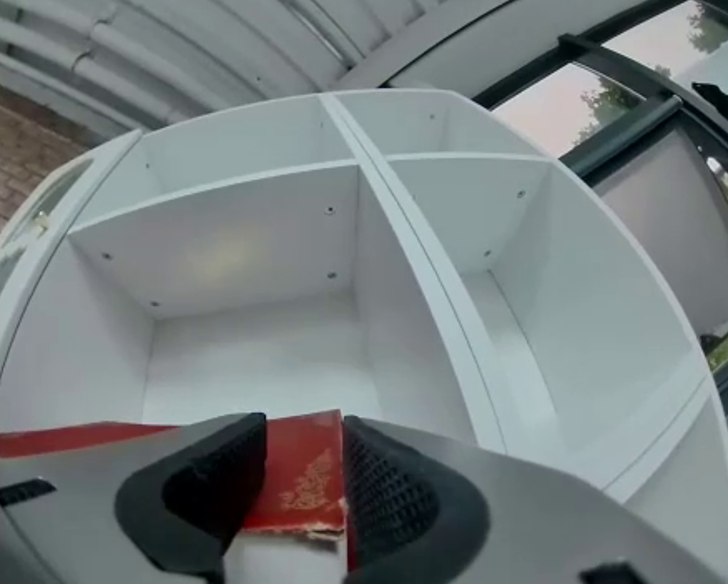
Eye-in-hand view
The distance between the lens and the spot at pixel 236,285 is 0.371 m.
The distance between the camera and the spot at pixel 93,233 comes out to 0.205 m.
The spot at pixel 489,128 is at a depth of 0.432 m.
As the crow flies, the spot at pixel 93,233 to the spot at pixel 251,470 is 0.360 m.
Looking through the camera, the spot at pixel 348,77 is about 1.187 m away.
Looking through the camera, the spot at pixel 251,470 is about 0.083 m away.
